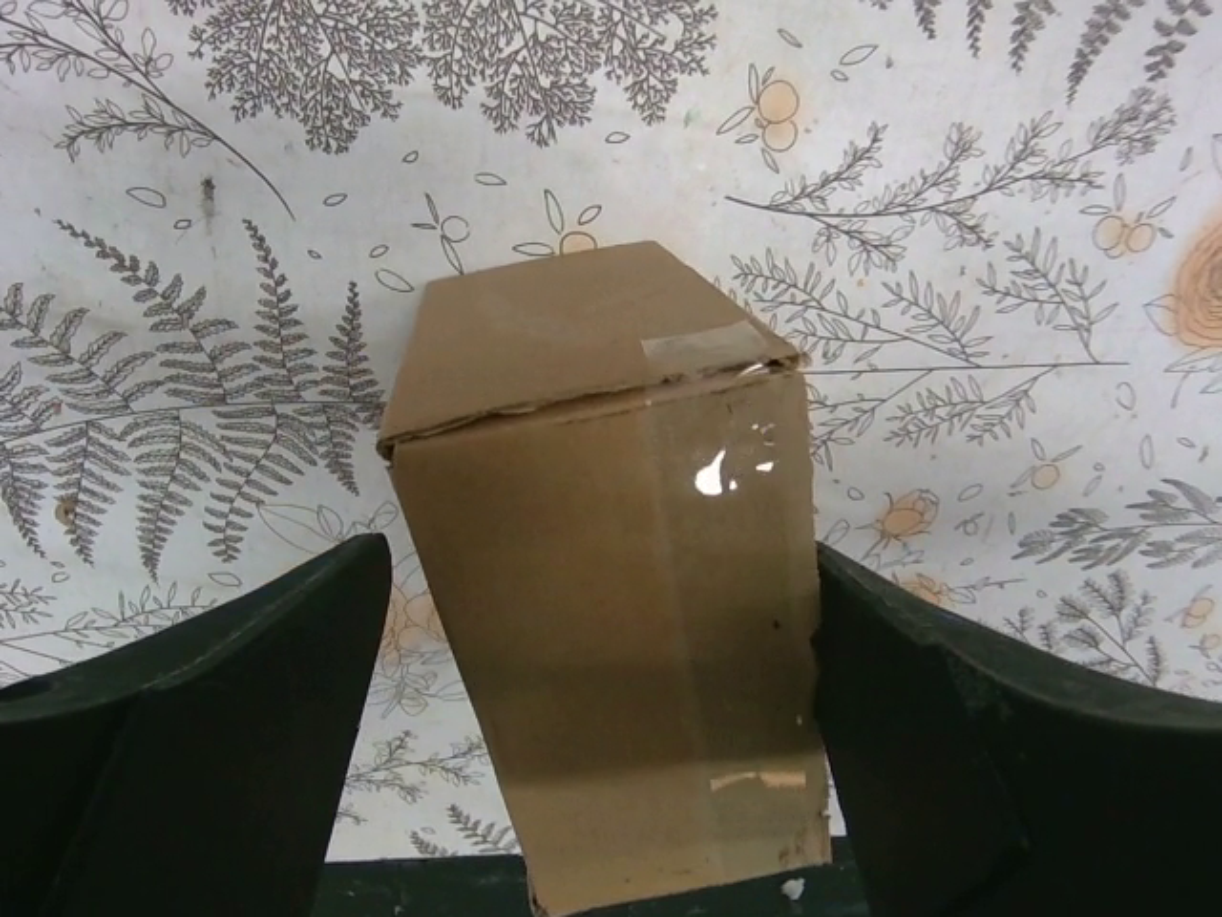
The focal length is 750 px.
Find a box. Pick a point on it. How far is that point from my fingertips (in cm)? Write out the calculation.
Where the fingertips would meet: at (589, 556), depth: about 14.9 cm
Box: at (596, 447), depth: about 10.6 cm
Ahead = object depth - fingertip depth = 10.6 - 14.9 = -4.3 cm
Right of the fingertips: about 0.1 cm
Down from the fingertips: about -2.0 cm
Straight-line distance = sqrt(ahead^2 + right^2 + down^2) = sqrt((-4.3)^2 + 0.1^2 + (-2.0)^2) = 4.7 cm
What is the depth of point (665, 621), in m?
0.120
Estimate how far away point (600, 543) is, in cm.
11.2
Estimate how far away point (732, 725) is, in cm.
13.0
